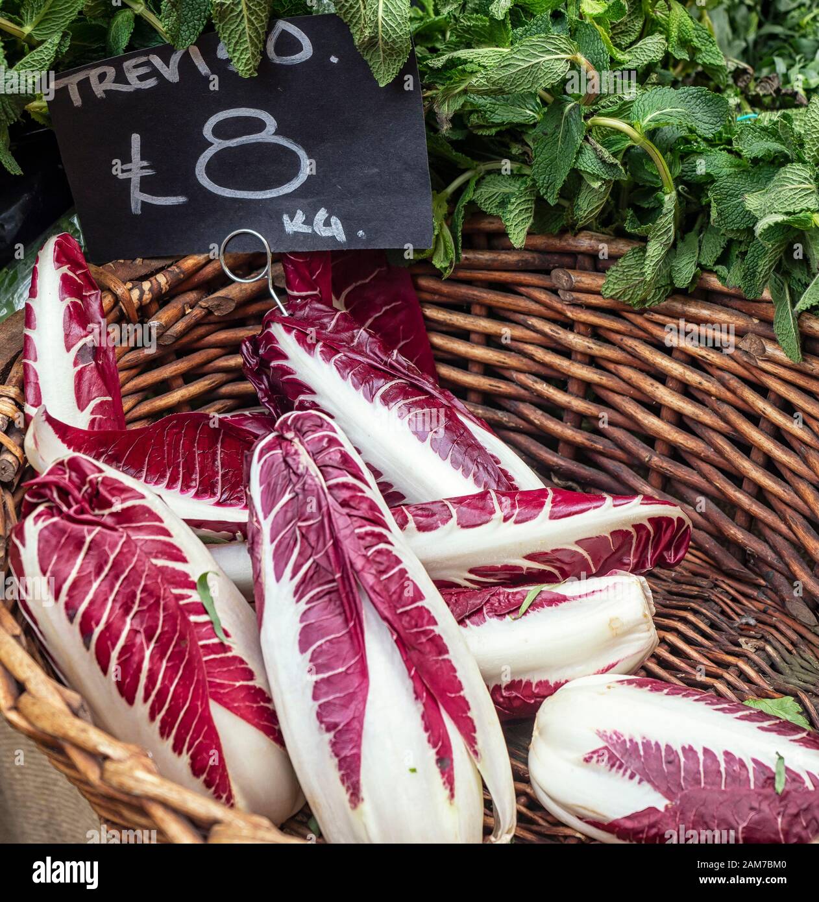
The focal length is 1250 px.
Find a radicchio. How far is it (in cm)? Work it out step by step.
Position in the image: (363, 654)
Endpoints: (280, 420), (439, 841)
Size in pixels = sqrt((439 - 280)^2 + (841 - 420)^2) = 450 px
True size ≈ 16.5 cm
Distance = focal length * true size / size in pixels = 1250 * 16.5 / 450 = 45.8 cm
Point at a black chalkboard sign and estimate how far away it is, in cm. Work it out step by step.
Position in the image: (243, 148)
Endpoints: (60, 148), (425, 148)
Size in pixels = 425 - 60 = 365 px
True size ≈ 17.7 cm
Distance = focal length * true size / size in pixels = 1250 * 17.7 / 365 = 60.6 cm
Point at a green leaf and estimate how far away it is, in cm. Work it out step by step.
Position in the image: (529, 65)
Endpoints: (474, 87), (575, 46)
Size in pixels = sqrt((575 - 474)^2 + (87 - 46)^2) = 109 px
True size ≈ 4.8 cm
Distance = focal length * true size / size in pixels = 1250 * 4.8 / 109 = 55.0 cm
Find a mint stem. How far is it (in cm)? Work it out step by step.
Position in the image: (638, 143)
Endpoints: (594, 115), (673, 187)
Size in pixels = sqrt((673 - 594)^2 + (187 - 115)^2) = 107 px
True size ≈ 4.8 cm
Distance = focal length * true size / size in pixels = 1250 * 4.8 / 107 = 56.1 cm
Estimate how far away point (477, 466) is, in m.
0.564
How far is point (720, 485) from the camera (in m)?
0.617
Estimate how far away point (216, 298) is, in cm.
63.6
